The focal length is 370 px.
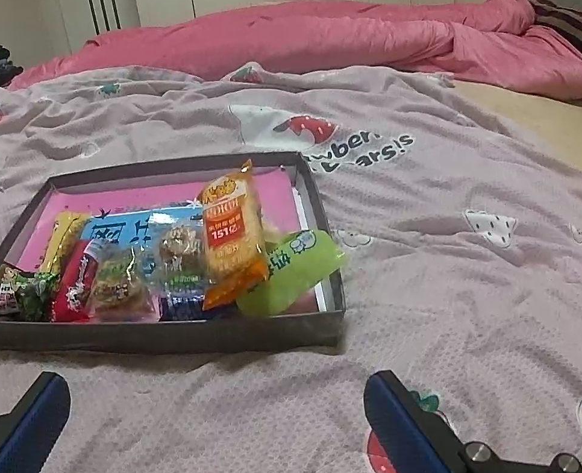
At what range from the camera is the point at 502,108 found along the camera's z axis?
68.3cm

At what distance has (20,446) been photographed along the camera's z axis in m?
0.06

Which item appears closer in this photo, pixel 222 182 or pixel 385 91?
pixel 222 182

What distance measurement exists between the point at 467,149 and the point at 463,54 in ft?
1.99

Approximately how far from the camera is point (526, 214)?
345mm

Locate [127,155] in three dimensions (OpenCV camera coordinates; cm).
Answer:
(-21.6, -11.4, 45.6)

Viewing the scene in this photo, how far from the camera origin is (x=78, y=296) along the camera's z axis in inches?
9.38

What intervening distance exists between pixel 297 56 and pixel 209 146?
0.39 m

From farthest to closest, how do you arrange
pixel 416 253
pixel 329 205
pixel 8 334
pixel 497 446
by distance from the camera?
1. pixel 329 205
2. pixel 416 253
3. pixel 8 334
4. pixel 497 446

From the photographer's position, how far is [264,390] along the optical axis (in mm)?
215

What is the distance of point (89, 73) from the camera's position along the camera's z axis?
620mm

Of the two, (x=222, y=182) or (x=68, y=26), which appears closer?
(x=222, y=182)

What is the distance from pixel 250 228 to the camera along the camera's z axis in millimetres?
223

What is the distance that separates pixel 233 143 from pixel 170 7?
237.6 centimetres

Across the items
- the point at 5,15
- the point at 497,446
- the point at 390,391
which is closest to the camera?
the point at 390,391

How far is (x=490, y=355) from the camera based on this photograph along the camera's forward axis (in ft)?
0.74

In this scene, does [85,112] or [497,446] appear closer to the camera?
[497,446]

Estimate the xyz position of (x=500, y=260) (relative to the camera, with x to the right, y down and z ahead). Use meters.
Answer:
(0.190, 0.017, 0.294)

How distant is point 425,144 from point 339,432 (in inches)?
14.48

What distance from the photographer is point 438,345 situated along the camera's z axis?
8.98 inches

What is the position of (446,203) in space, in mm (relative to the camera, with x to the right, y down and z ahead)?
(162, -36, 359)

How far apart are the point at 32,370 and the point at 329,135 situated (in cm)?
40.5

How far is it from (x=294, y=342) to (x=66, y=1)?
360.4 cm
